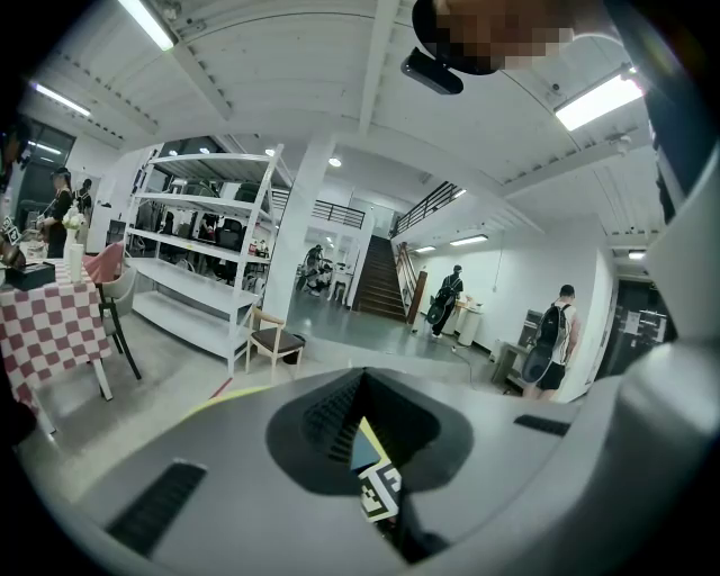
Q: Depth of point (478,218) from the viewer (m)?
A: 2.575
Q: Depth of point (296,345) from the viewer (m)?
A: 1.252
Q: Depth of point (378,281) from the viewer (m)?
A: 4.234
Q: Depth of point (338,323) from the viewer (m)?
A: 2.434
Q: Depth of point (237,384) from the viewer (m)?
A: 1.073
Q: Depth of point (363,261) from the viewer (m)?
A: 3.522
